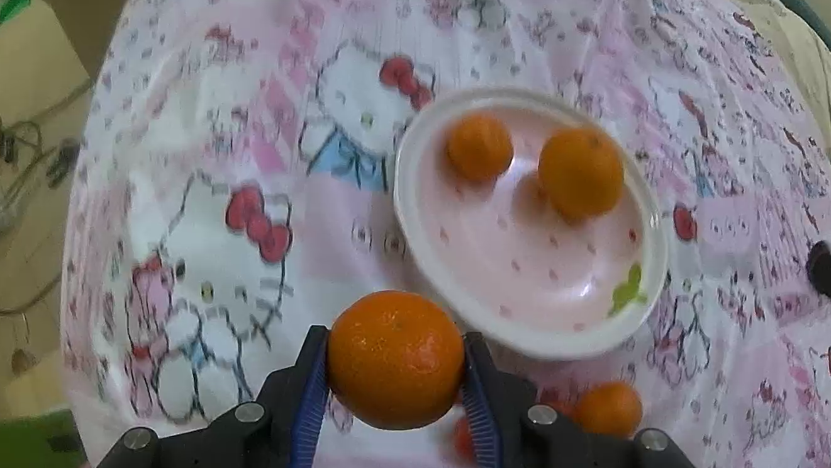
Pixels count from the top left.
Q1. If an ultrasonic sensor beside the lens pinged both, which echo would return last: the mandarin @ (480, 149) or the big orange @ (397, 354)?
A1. the mandarin

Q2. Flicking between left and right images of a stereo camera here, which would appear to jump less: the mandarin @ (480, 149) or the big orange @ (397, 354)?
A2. the mandarin

